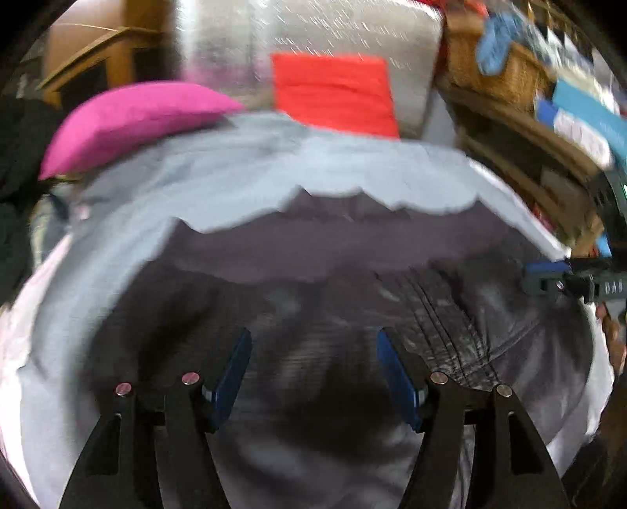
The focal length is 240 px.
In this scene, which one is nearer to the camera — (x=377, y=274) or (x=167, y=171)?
(x=377, y=274)

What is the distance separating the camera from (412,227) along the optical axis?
258 mm

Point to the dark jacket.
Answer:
[352,282]

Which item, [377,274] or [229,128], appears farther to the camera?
[229,128]

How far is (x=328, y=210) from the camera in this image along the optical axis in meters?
0.286

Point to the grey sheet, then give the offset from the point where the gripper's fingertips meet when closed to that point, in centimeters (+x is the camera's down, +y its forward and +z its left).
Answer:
(234, 172), offset (-20.0, 24.6, 13.4)

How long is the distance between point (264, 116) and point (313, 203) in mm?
329

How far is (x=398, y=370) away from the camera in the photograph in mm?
80

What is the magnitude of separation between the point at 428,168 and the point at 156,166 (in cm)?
57.1

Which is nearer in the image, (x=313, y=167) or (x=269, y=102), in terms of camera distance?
(x=313, y=167)

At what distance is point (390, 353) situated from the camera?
0.092 m

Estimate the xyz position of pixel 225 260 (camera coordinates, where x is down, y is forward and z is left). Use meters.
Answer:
(-0.007, 0.217, 0.083)

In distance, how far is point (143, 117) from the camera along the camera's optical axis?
273mm

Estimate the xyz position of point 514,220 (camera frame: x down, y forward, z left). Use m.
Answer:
(-0.100, 0.365, -0.426)

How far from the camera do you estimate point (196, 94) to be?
33.0 cm

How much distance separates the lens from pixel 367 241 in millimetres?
235

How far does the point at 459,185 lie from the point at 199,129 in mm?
559

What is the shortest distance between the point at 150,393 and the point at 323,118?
69.7cm

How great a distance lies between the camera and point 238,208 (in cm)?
30.7
